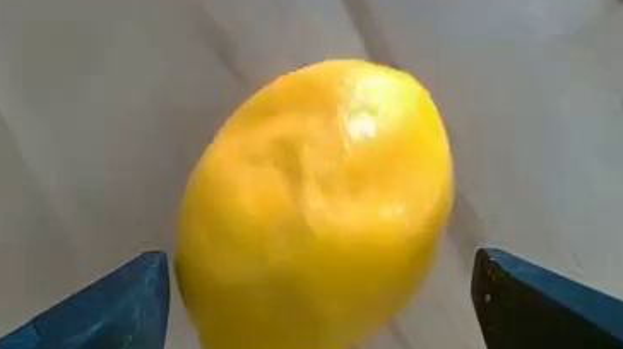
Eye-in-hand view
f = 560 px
Compute the x-y correction (end-effector frame, no approach) needed to point the gripper at the yellow lemon seen at x=319, y=204.
Answer:
left: 0.4 cm / up: 1.7 cm
